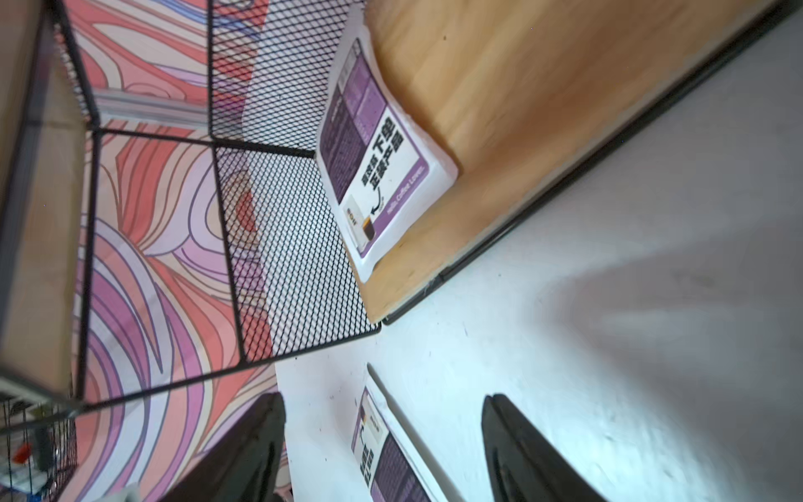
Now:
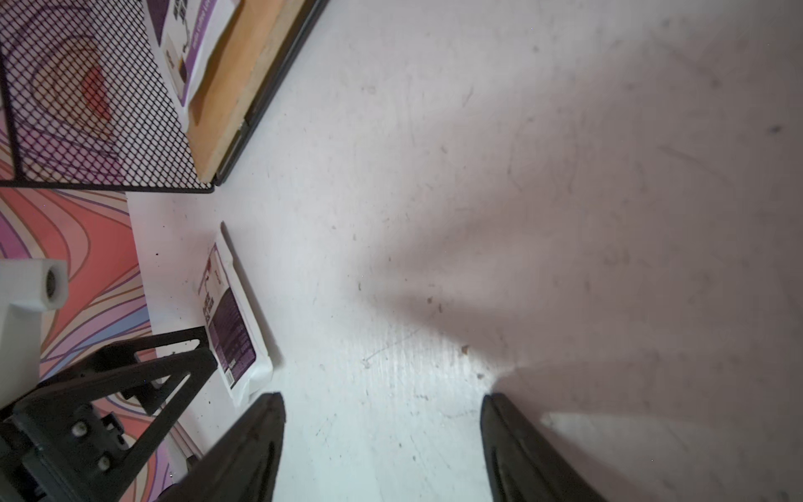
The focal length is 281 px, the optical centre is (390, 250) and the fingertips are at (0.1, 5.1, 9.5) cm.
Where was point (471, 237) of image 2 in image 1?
out of view
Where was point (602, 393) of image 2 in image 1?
out of view
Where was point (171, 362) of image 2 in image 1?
out of view
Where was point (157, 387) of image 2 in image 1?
out of view
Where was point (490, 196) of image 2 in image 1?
out of view
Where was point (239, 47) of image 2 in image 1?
[449, 214]
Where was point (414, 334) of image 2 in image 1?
out of view
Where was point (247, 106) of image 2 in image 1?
[447, 266]
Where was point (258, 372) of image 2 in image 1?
out of view
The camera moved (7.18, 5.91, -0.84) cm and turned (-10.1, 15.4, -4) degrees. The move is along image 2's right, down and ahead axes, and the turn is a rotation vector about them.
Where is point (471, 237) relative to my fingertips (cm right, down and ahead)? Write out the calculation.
Same point in image 1: out of view, so can't triangulate
Depth ~ 9.4 cm
Right of the camera = (x - centre x) * depth / focal length = (471 - 390) * 9.4 / 281 = 2.7 cm
Down from the camera = (y - centre y) * depth / focal length = (237 - 250) * 9.4 / 281 = -0.4 cm
From the fingertips = (right, down, depth) - fingertips = (2.7, -0.4, 9.4) - (0.1, 5.1, 9.5) = (2.6, -5.5, -0.1) cm
Between the fingers? no
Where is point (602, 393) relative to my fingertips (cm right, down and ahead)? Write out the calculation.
Same point in image 1: out of view, so can't triangulate
Depth ~ 7.8 cm
Right of the camera ~ 5.9 cm
Down from the camera ~ 3.7 cm
From the fingertips = (right, down, depth) - fingertips = (5.9, 3.7, 7.8) - (0.1, 5.1, 9.5) = (5.8, -1.4, -1.7) cm
Between the fingers? no
